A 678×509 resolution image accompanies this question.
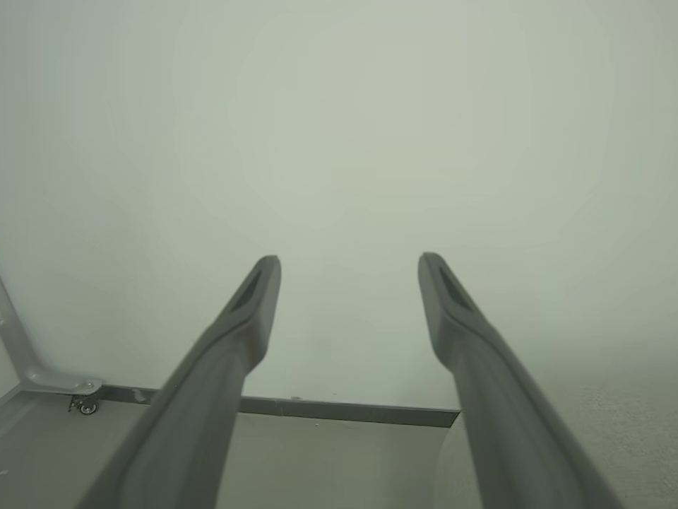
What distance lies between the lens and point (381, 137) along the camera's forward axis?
564 millimetres

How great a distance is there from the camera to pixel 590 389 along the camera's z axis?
14.79 inches

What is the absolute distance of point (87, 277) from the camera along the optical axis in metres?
0.762

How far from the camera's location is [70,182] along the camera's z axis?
0.685m

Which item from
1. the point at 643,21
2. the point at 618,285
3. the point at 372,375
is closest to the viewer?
the point at 643,21

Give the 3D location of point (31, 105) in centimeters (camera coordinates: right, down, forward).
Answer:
(-57.1, -27.8, 64.1)

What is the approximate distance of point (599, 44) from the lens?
47.3 centimetres

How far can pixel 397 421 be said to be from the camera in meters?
0.787

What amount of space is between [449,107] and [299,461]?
0.726 meters

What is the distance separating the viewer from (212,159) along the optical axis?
62.1cm

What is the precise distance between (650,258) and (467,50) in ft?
1.443

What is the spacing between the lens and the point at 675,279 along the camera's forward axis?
568mm

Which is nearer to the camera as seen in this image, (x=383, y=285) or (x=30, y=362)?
(x=383, y=285)

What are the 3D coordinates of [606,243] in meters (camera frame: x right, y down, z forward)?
(0.431, -0.018, 0.567)

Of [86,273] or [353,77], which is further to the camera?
[86,273]

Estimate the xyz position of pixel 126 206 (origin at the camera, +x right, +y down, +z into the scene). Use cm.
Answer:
(-41.6, -9.5, 68.3)

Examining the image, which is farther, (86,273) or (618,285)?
(86,273)

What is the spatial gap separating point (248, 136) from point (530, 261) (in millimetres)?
519

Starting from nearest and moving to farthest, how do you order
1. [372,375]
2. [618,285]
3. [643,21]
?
[643,21], [618,285], [372,375]

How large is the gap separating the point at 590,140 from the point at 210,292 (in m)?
0.708

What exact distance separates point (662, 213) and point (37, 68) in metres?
1.065

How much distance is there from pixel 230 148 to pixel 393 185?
284 mm

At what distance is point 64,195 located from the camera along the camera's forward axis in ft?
2.290
